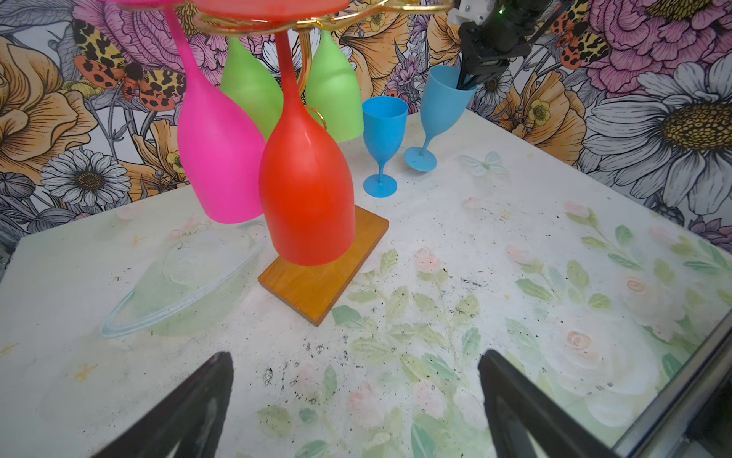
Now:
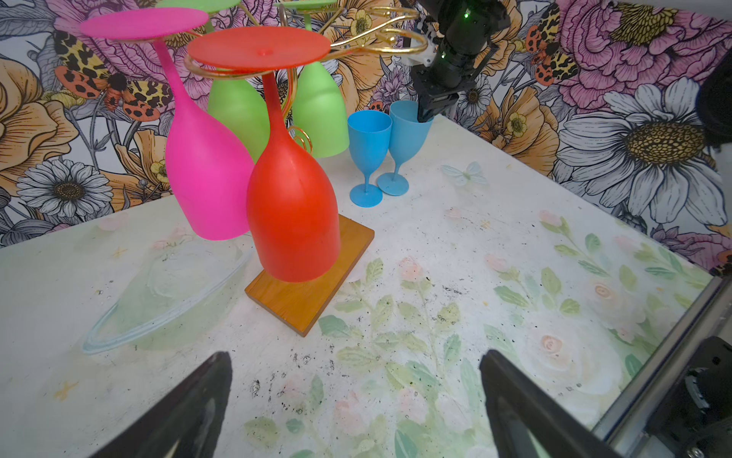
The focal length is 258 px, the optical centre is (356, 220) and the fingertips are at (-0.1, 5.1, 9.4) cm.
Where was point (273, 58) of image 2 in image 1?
[287, 11]
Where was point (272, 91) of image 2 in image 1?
[286, 54]
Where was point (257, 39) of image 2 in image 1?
out of view
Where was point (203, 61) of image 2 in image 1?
[212, 11]
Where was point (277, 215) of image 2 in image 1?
[290, 192]
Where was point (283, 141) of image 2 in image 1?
[297, 112]
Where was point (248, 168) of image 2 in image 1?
[260, 148]
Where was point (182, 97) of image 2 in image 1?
[194, 73]
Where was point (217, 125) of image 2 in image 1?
[229, 102]
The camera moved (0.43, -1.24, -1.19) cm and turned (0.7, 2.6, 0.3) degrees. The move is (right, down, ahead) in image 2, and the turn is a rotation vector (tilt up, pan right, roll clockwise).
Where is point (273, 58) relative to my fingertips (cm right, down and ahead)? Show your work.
In image 1: (287, 11)
Lens distortion: small
Without the rotation = (287, 11) rotated by (-0.7, -2.6, -0.3) degrees = (274, 14)
Shift in y = 14 - 58 = -44 px
Pixels from centre = 14 - 220 = -206 px
Depth = (focal length · move down - pixels from centre · move ahead) / shift = (258 · (-1.24) - (-206) · (-1.19)) / (-44) = (-319.92 - 245.14) / (-44) = -565.06 / (-44) = 12.8 cm
Right of the camera ≈ -4.2 cm
Down from the camera ≈ -7.5 cm
Offset = (right, down, depth) - fingertips = (-4.2, -7.5, 12.8) - (-0.1, 5.1, 9.4) = (-4.1, -12.6, 3.4) cm
Is that point where the fingertips would close? no
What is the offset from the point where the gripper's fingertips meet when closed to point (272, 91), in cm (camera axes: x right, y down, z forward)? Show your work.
In image 1: (286, 54)
Lens distortion: small
Without the rotation = (286, 54) rotated by (-0.7, -2.6, -0.3) degrees = (273, 57)
Shift in y = 57 - 91 = -34 px
Pixels from centre = 57 - 220 = -163 px
Depth = (focal length · move down - pixels from centre · move ahead) / shift = (258 · (-1.24) - (-163) · (-1.19)) / (-34) = (-319.92 - 193.97) / (-34) = -513.89 / (-34) = 15.1 cm
Right of the camera ≈ -4.9 cm
Down from the camera ≈ -7.1 cm
Offset = (right, down, depth) - fingertips = (-4.9, -7.1, 15.1) - (-0.1, 5.1, 9.4) = (-4.8, -12.2, 5.7) cm
Is that point where the fingertips would close? no
